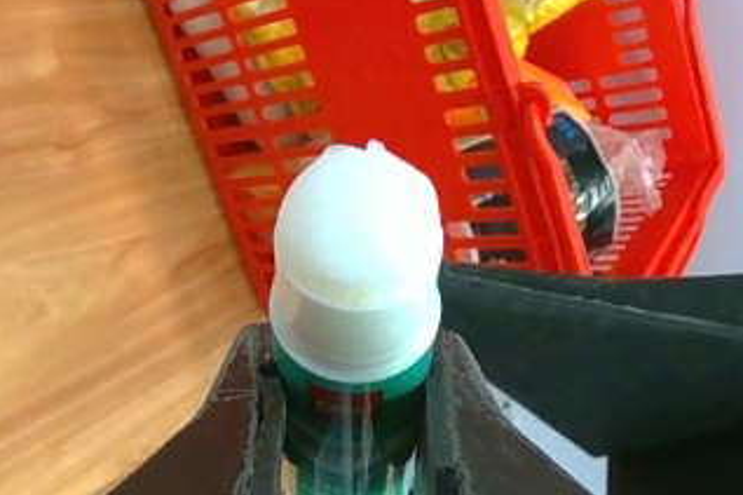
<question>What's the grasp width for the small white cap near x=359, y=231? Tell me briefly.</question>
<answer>Around 1.7 centimetres across.</answer>
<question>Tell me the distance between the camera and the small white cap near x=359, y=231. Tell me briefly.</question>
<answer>10.0 centimetres, roughly.</answer>
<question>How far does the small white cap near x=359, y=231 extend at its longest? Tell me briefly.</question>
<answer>About 2.6 centimetres, I think.</answer>
